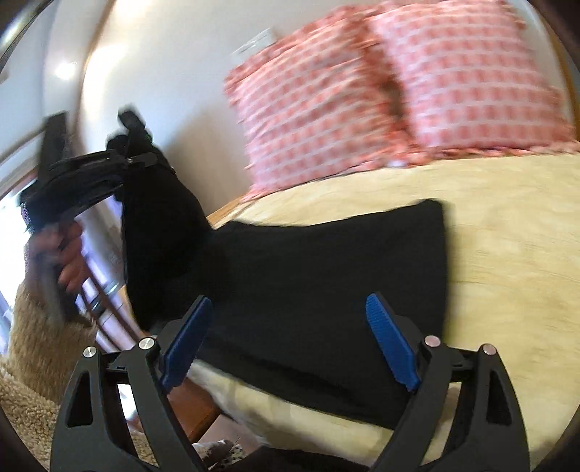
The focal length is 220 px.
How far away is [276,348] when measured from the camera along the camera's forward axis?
14.9 centimetres

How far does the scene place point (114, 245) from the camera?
2.580m

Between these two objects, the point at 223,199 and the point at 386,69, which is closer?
the point at 386,69

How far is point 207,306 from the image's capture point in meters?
0.105

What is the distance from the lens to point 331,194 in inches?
15.93

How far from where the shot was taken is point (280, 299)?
197mm

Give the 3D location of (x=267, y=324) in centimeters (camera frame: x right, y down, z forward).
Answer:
(-1.8, 7.3, 17.5)

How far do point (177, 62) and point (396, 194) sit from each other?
104.8cm

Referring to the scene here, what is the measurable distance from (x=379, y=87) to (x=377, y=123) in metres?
0.121

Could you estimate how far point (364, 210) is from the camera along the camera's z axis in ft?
0.960

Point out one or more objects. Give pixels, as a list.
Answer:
- cream bedspread (508, 236)
- fuzzy tan sleeve (32, 363)

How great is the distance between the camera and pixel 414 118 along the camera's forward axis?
1.247ft

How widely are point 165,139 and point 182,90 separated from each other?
330 millimetres

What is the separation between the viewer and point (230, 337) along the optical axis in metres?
0.176

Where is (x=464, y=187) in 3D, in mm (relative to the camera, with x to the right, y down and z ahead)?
(232, -64, 222)

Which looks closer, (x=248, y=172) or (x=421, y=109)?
(x=421, y=109)

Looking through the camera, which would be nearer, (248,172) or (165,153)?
(248,172)

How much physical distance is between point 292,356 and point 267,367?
0.020 metres
